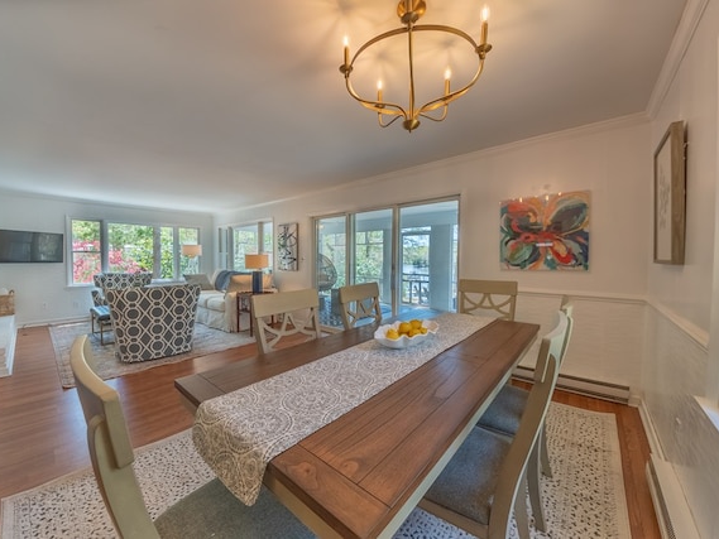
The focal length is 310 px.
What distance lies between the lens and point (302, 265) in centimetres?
543

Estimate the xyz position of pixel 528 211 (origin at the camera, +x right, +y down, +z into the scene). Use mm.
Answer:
(1631, -565, 3041)

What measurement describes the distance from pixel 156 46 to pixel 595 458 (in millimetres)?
3491

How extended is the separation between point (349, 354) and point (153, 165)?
366 centimetres

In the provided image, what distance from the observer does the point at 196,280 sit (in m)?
6.35

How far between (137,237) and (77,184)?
2119mm

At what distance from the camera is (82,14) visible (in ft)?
4.54

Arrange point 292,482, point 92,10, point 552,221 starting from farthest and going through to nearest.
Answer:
point 552,221, point 92,10, point 292,482

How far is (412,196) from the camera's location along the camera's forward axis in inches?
154

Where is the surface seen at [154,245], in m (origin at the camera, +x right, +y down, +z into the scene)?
(-4.60, -0.54, 6.65)

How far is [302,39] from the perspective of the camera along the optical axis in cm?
159

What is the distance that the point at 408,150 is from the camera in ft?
10.8

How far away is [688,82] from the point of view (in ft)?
5.40

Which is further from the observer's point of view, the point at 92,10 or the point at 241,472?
the point at 92,10

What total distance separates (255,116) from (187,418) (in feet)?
8.01

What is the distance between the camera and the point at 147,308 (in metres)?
3.46

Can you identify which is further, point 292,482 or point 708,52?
point 708,52

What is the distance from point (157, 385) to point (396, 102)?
10.8ft

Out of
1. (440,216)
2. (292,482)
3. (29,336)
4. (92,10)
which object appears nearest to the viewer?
(292,482)

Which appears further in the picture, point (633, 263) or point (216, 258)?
point (216, 258)

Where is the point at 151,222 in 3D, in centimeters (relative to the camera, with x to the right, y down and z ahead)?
(-466, -104, 660)

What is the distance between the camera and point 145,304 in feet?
11.3

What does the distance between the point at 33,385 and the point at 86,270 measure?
391cm
